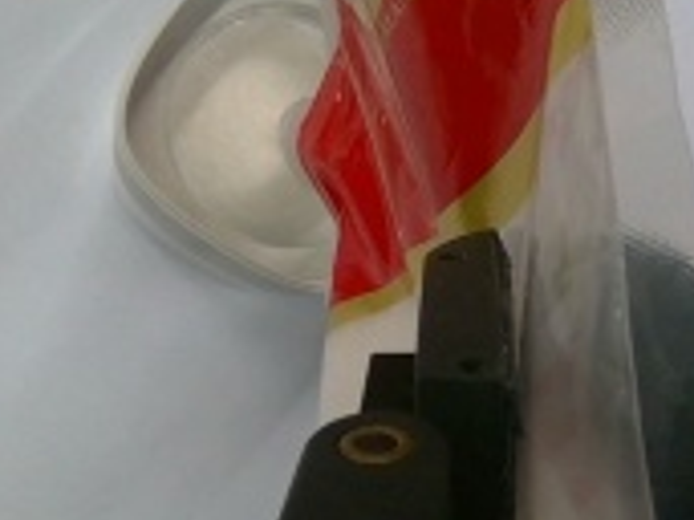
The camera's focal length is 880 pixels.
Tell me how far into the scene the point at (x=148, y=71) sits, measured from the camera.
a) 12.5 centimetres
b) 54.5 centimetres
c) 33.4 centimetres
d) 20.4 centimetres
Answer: d)
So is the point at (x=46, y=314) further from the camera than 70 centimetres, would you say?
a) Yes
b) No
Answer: b)
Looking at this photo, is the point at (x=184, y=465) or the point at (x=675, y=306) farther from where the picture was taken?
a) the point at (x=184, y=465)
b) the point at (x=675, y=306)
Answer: a)
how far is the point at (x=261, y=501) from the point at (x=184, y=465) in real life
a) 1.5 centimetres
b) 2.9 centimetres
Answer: b)
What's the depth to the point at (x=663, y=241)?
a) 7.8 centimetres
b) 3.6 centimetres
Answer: a)
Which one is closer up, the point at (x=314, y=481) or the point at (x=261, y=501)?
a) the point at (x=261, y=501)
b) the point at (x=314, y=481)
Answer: b)
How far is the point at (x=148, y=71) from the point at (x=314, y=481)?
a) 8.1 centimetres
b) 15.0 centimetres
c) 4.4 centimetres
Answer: b)
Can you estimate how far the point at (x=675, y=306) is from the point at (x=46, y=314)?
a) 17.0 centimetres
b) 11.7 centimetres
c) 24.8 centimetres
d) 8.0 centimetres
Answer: c)
